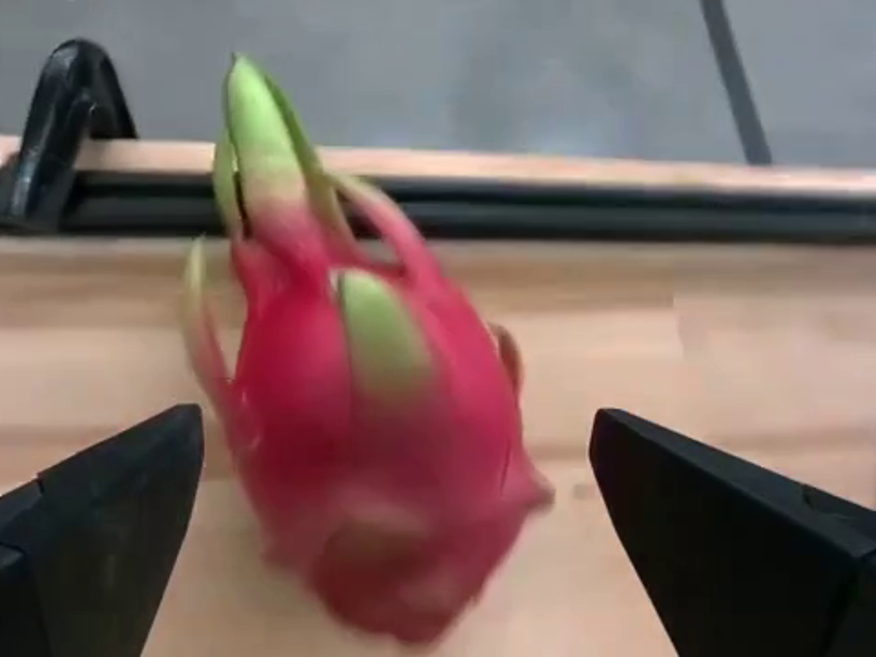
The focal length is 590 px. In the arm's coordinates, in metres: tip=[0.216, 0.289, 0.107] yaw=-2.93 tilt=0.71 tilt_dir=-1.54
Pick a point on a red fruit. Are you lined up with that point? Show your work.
Red fruit: pixel (365, 402)
Going straight down, the gripper lands at: (355, 478)
Offset right in the picture ≈ 0.001 m
Offset up in the picture ≈ 0.019 m
Picture right, in the arm's axes = (cos(yaw), sin(yaw)) = (cos(-2.93), sin(-2.93)) = (-0.978, -0.210)
Picture up, in the arm's axes = (-sin(yaw), cos(yaw)) = (0.210, -0.978)
Move = offset right · picture right + offset up · picture up = 0.001 · (-0.978, -0.210) + 0.019 · (0.210, -0.978) = (0.003, -0.019) m
Goal = tip + move = (0.216, 0.289) + (0.003, -0.019) = (0.219, 0.270) m
Length of the move = √(0.003² + (-0.019)²) = 0.019 m
Lined up (within 0.02 m)? 0.019 < 0.02, so yes
